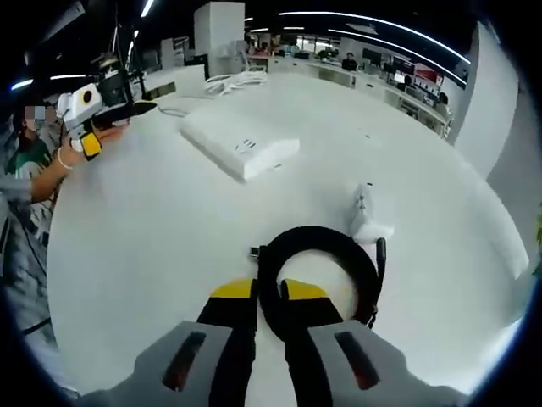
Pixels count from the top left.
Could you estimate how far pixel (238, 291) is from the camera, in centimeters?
9.3cm
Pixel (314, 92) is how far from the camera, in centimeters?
51.4cm
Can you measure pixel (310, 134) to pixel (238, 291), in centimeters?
27.2cm
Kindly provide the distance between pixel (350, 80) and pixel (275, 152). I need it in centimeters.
302.6cm
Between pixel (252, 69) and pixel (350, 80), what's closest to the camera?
pixel (350, 80)
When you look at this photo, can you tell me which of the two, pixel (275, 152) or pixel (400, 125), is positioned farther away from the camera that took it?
pixel (400, 125)
